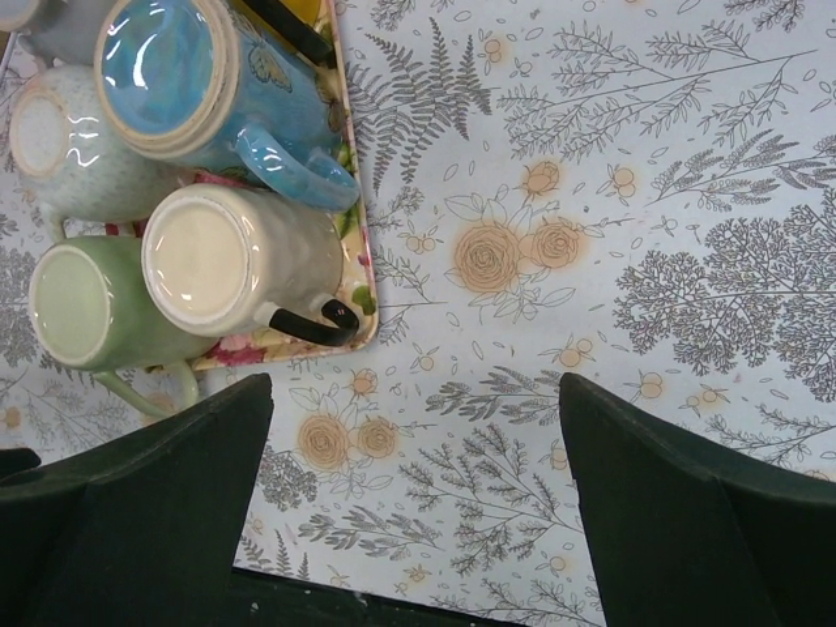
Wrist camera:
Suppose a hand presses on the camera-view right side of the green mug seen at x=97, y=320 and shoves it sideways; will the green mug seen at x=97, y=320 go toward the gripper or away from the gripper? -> away from the gripper
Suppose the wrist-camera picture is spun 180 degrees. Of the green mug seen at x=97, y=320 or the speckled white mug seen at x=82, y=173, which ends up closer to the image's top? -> the green mug
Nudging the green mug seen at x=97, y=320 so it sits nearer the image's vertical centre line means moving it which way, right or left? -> right
